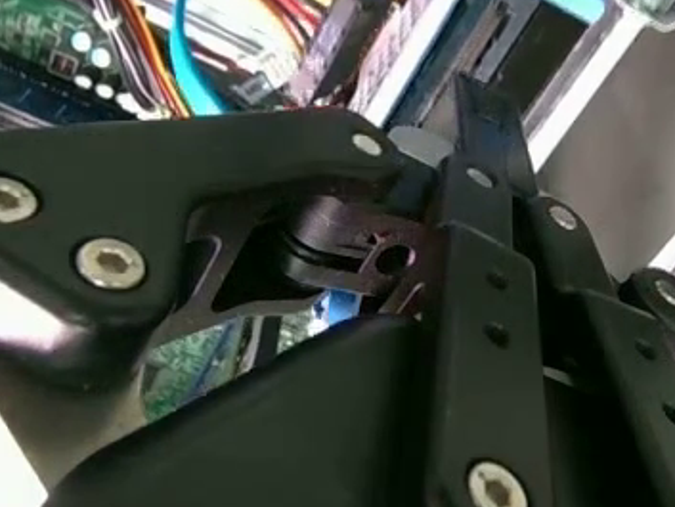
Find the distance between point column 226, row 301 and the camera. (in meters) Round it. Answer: About 0.11 m.
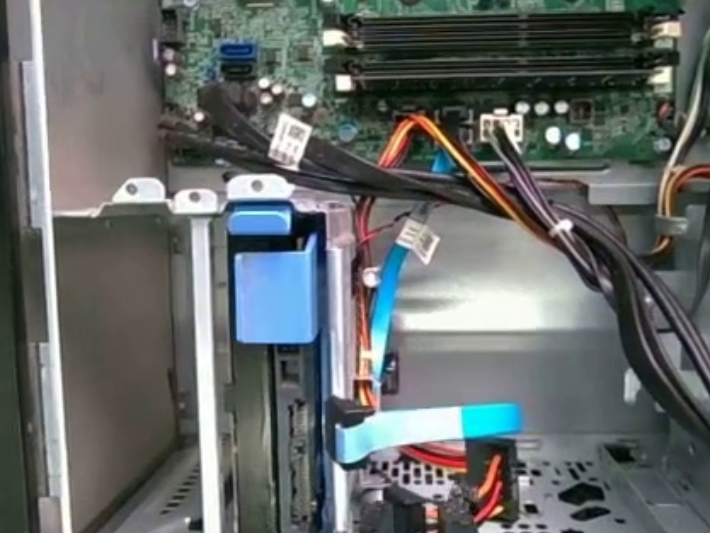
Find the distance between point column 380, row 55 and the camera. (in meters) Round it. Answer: About 0.32 m.
